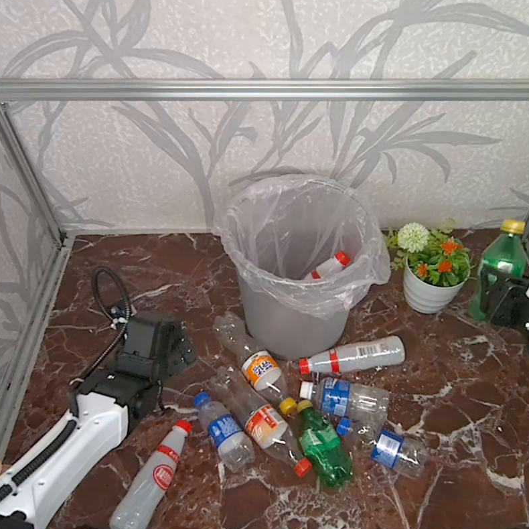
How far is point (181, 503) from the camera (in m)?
0.830
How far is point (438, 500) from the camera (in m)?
0.835
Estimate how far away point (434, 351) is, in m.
1.021
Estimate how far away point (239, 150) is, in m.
1.099
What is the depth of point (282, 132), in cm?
106.3
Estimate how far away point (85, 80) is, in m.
0.955
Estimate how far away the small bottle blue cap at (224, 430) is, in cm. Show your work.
Edges: (202, 390), (246, 471)
Actual size ≈ 16.9 cm
Apparent size = √((246 − 202)² + (471 − 390)²) = 92 px
Focal length ≈ 490 px
Distance = focal length × actual size ÷ apparent size = 490 × 16.9 ÷ 92 = 90.0 cm
